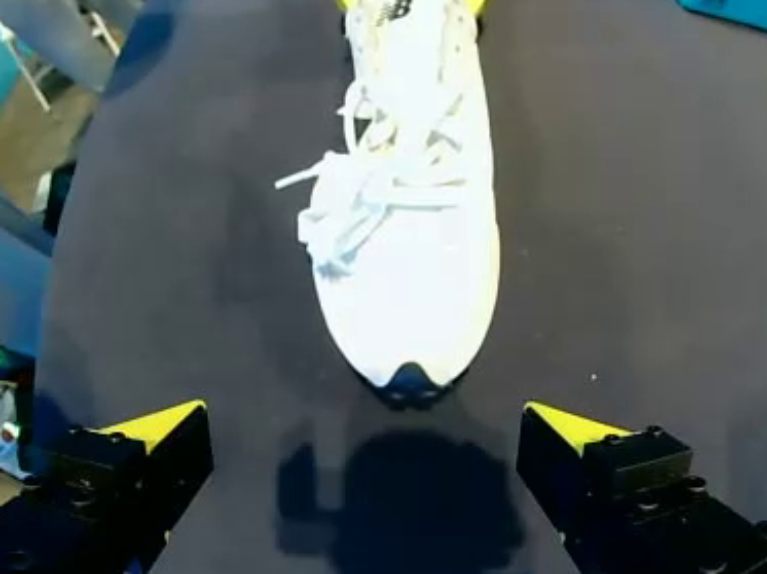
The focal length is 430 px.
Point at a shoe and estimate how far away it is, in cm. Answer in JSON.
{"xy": [399, 221], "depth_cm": 19.2}
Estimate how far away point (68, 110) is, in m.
1.484
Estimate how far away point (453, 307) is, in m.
0.188
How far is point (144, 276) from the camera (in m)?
0.280
